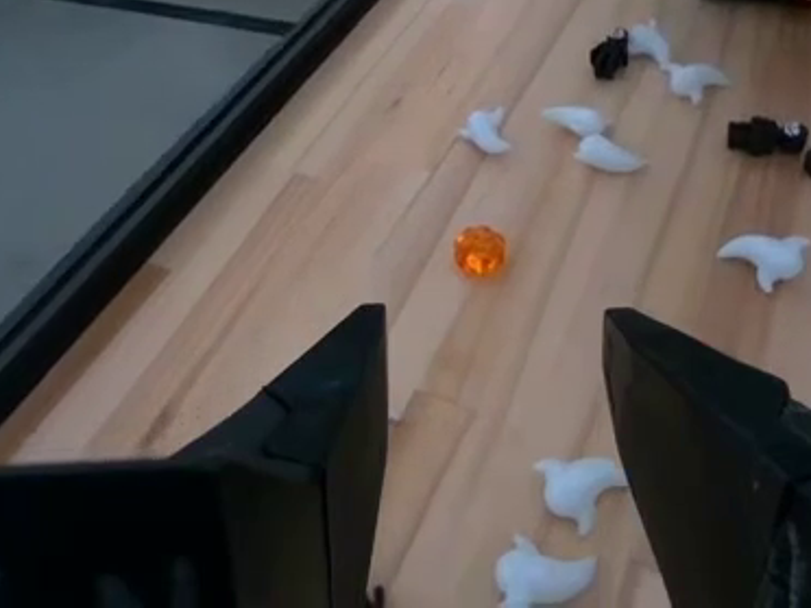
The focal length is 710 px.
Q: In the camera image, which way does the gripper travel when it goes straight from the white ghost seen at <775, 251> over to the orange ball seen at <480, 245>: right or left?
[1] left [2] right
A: [1] left
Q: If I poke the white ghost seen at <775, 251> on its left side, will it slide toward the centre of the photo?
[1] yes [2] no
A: [2] no
